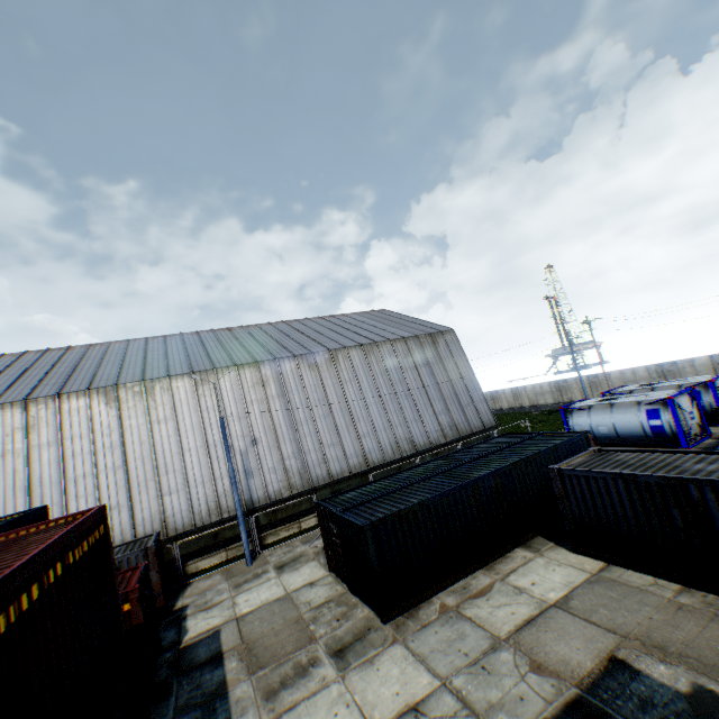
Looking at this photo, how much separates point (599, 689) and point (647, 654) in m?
1.55

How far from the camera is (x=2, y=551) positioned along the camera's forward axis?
5996 mm

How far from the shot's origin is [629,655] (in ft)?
26.4

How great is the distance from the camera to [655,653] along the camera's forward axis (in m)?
7.95

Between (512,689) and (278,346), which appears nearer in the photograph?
(512,689)

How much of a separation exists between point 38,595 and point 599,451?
16033 millimetres

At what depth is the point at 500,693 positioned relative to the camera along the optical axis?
788 cm

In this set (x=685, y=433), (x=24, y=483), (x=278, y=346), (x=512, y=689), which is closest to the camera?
(x=512, y=689)

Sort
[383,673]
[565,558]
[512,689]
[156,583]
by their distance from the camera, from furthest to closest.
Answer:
[156,583] > [565,558] > [383,673] > [512,689]

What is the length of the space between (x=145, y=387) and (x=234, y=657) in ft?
55.6

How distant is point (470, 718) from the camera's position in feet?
24.5

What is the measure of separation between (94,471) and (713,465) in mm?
26821

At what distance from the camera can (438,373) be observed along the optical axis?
104ft

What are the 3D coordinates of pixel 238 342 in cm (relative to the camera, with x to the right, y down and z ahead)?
(-1061, -153, 3158)

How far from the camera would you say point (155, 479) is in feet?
69.2

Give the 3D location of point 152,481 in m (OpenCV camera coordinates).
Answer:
(-12.09, 7.11, 20.97)

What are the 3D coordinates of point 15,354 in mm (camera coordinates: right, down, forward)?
(-28001, -411, 29234)

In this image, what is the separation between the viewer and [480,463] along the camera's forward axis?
53.2ft

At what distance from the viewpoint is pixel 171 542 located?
20125 mm

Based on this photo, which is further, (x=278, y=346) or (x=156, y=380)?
(x=278, y=346)

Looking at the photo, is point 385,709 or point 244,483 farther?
point 244,483

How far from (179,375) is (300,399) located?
825 cm

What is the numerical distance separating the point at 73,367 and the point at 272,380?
46.4ft
